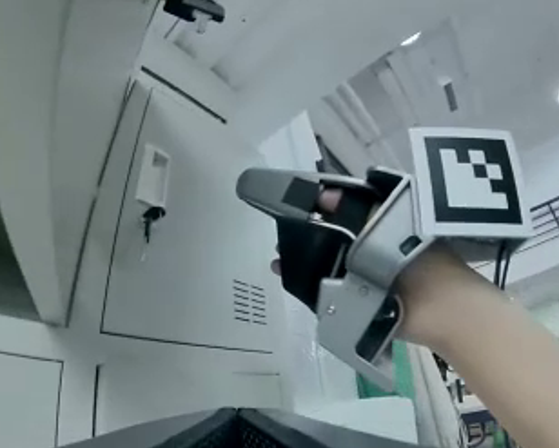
Q1. Which has the larger depth value, point [336, 62] or point [293, 399]?
[A] point [336, 62] [B] point [293, 399]
A1. [A] point [336, 62]

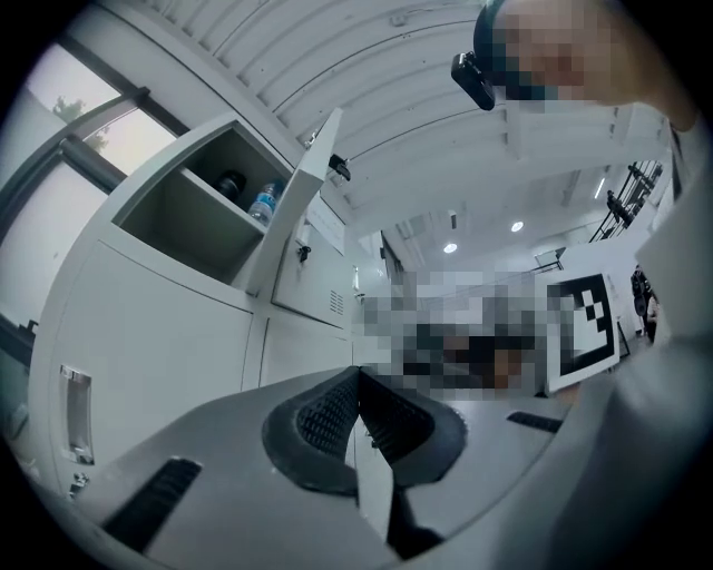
Q2. Which has the larger depth value, point [380, 147] or point [241, 346]?
[A] point [241, 346] [B] point [380, 147]
A2. [B] point [380, 147]

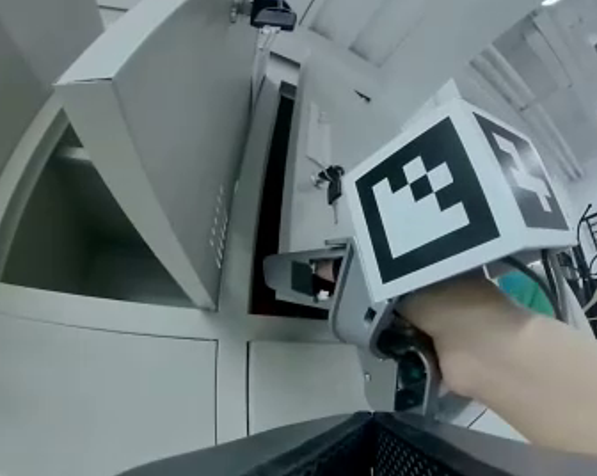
Q3. Which has the larger depth value, point [512, 249] or point [441, 96]?
[A] point [512, 249] [B] point [441, 96]
A3. [B] point [441, 96]

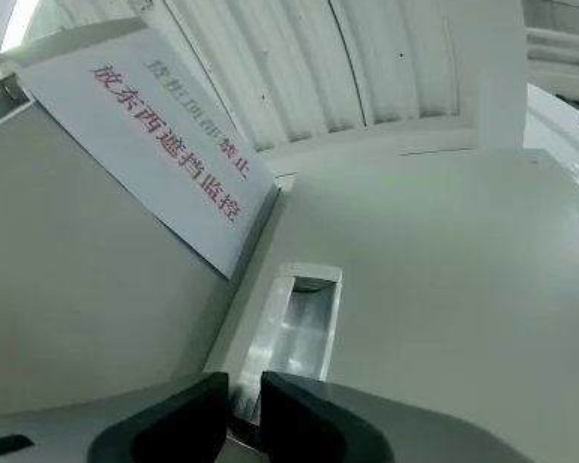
Q4. Which has the larger depth value, point [156, 137] or point [239, 191]?
[A] point [239, 191] [B] point [156, 137]
A4. [A] point [239, 191]

